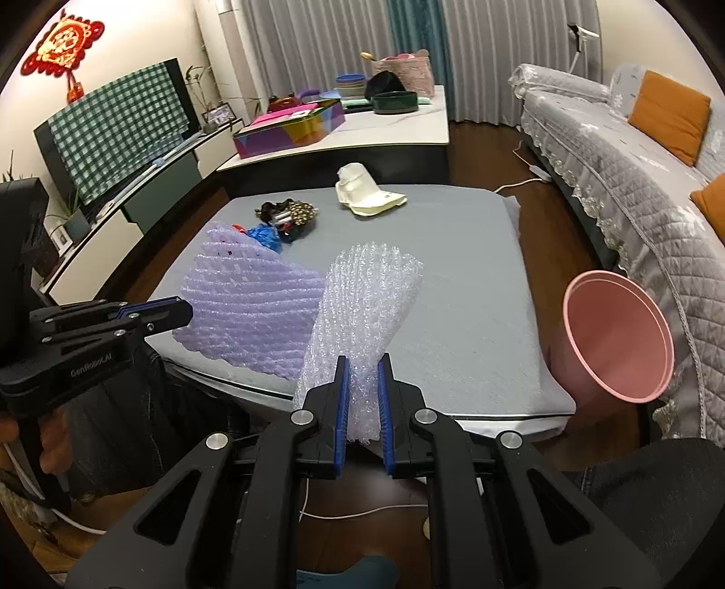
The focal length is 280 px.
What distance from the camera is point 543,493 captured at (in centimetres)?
4.5

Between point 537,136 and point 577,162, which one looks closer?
point 577,162

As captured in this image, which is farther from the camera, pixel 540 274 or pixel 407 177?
pixel 540 274

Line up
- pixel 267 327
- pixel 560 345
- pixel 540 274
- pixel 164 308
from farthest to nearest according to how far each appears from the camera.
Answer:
pixel 540 274 → pixel 560 345 → pixel 267 327 → pixel 164 308

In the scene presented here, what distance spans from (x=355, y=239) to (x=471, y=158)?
1278 millimetres

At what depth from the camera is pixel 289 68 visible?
1724 mm

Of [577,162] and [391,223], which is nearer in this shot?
[391,223]

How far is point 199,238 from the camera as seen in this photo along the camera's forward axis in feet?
1.90

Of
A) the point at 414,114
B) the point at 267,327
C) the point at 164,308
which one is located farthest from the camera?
the point at 414,114

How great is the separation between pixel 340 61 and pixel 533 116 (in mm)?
1556

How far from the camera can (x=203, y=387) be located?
357mm

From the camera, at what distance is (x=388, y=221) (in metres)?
0.47

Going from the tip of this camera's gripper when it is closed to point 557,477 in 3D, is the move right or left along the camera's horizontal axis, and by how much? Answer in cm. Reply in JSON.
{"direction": "right", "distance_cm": 4.8}

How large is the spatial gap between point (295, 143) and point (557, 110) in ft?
3.67

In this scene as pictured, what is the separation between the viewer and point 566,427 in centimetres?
39.2

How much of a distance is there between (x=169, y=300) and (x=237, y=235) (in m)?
0.07

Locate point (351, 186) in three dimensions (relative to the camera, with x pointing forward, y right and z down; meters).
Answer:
(0.512, -0.021, -0.216)

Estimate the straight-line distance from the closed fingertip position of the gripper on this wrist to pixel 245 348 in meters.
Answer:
0.11

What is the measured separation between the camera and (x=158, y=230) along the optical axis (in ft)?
4.63

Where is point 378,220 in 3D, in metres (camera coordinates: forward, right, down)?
(0.480, 0.028, -0.137)

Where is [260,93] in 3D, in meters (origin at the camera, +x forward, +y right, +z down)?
(1.654, -0.810, -1.619)

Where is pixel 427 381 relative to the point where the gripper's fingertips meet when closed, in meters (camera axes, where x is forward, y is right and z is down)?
(0.148, 0.066, 0.052)

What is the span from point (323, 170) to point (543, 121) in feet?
3.94

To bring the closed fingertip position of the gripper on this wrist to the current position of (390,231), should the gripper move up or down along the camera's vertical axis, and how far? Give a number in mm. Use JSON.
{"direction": "up", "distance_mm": 147}

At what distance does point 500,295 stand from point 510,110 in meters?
2.23

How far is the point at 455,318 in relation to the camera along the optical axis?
0.32 metres

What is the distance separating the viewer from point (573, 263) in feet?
2.39
